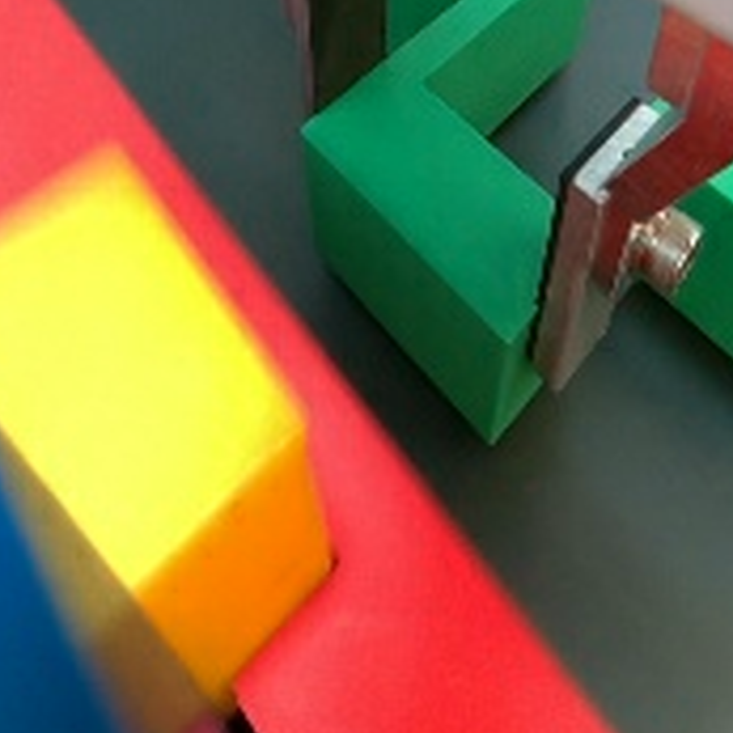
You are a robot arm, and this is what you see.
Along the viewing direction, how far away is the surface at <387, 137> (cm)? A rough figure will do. Estimated at 16 cm.
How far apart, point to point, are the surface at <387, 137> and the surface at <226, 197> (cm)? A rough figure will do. approx 5 cm
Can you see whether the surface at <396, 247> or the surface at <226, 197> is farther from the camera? The surface at <226, 197> is the more distant one.
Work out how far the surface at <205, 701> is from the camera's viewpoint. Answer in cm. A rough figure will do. 7 cm, roughly.
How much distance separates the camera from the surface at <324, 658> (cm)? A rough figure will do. 8 cm, roughly.
